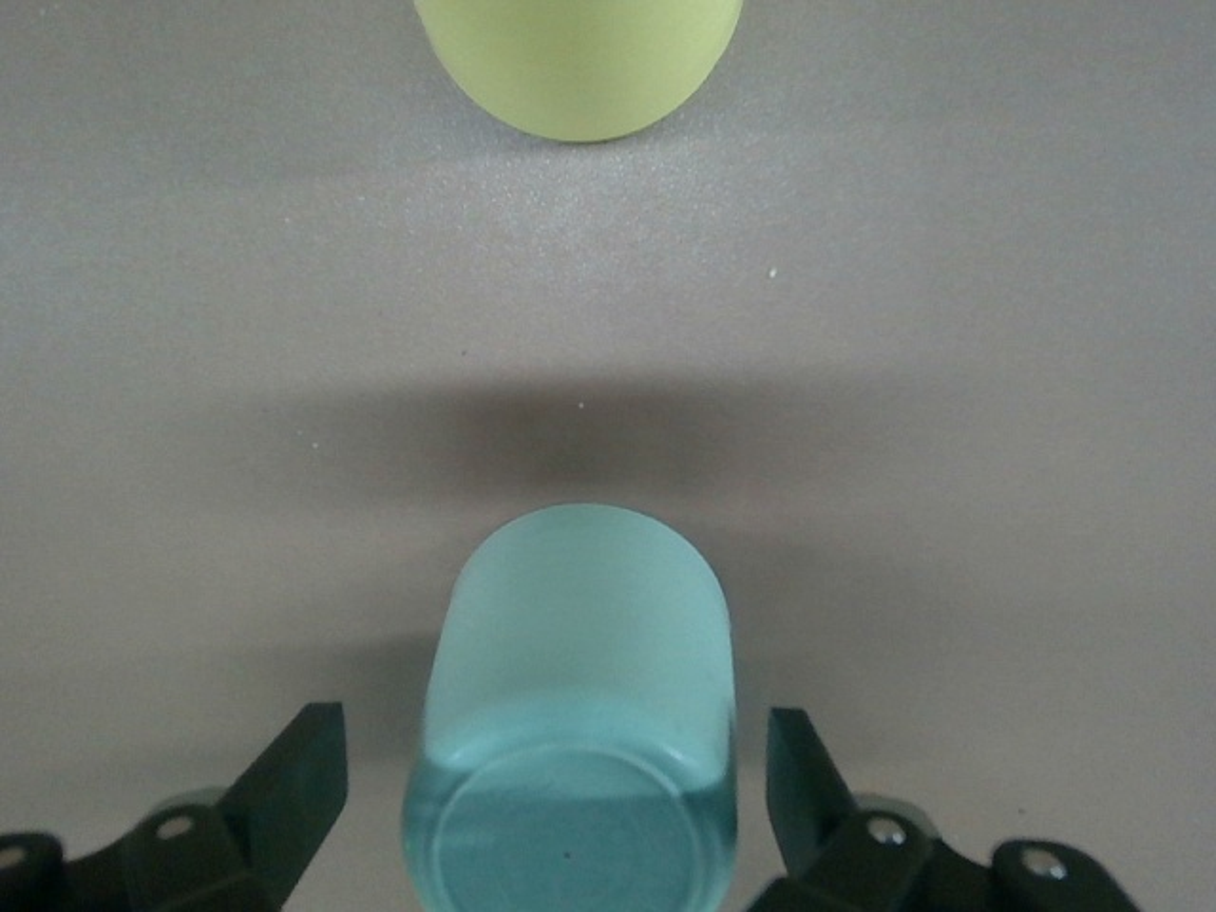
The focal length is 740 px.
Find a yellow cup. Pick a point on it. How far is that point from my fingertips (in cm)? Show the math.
Where the fingertips would meet: at (564, 726), depth: about 16.4 cm
Yellow cup: at (576, 71), depth: about 13.8 cm
Forward = object depth - fingertip depth = 13.8 - 16.4 = -2.6 cm
Right of the fingertips: about 0.4 cm
Down from the fingertips: about -13.3 cm
Total distance = sqrt(forward^2 + right^2 + down^2) = sqrt((-2.6)^2 + 0.4^2 + (-13.3)^2) = 13.6 cm
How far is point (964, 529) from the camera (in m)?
0.19
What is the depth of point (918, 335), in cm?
18.2
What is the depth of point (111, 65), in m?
0.17
